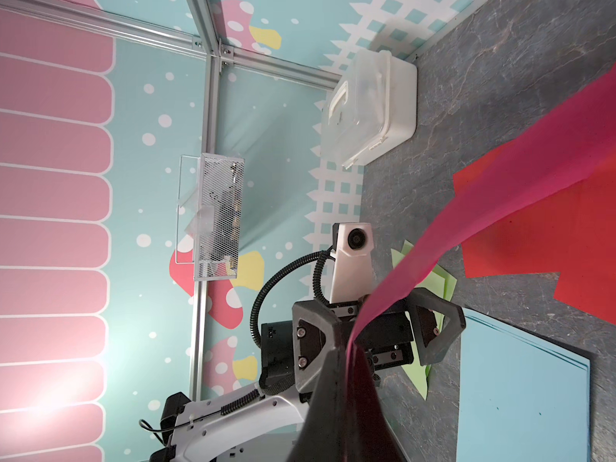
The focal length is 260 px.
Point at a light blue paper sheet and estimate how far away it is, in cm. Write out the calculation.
Position in the image: (523, 419)
Edge pixels: (460, 385), (589, 390)
Size in pixels = √((589 − 460)² + (390 − 385)²) = 129 px
True size ≈ 15.4 cm
Distance from the camera = focal length × true size / size in pixels = 260 × 15.4 / 129 = 31.0 cm
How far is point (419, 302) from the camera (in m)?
0.246
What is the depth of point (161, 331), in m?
0.670
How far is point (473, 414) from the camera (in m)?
0.345
